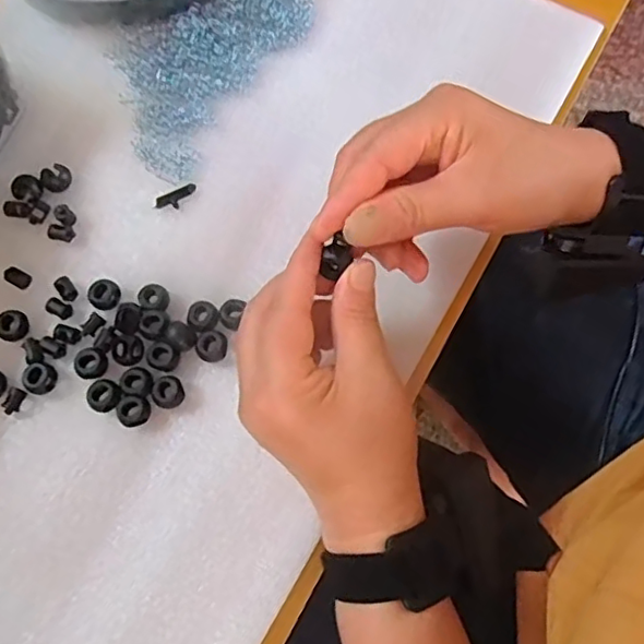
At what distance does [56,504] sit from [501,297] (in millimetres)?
312

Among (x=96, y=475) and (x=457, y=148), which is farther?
(x=96, y=475)

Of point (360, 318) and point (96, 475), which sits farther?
point (96, 475)

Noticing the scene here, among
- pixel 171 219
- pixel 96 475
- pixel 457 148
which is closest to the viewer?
pixel 457 148

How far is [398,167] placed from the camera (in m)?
0.299

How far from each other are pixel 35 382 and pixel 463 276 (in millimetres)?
247

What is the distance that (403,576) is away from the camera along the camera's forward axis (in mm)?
295

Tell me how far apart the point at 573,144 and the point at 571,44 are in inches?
6.62

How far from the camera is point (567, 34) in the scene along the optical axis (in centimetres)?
43.6

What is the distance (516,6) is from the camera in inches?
17.37

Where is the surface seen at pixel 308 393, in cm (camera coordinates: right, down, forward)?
(-0.6, 3.1, 28.7)

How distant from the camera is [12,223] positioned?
39.4 centimetres

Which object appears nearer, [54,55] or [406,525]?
[406,525]

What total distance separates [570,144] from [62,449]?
306 millimetres

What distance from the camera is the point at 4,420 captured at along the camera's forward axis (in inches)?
14.27

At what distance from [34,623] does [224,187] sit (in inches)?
10.26

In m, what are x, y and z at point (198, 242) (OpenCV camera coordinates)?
(-0.075, -0.048, 0.395)

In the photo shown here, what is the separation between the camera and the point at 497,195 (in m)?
0.299

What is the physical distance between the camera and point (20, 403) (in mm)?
364

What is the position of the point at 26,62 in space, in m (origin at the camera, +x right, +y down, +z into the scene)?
(-0.196, -0.172, 0.433)

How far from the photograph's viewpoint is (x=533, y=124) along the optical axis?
12.22 inches

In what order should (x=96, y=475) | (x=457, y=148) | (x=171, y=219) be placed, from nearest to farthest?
1. (x=457, y=148)
2. (x=96, y=475)
3. (x=171, y=219)

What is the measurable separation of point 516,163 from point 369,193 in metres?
0.068
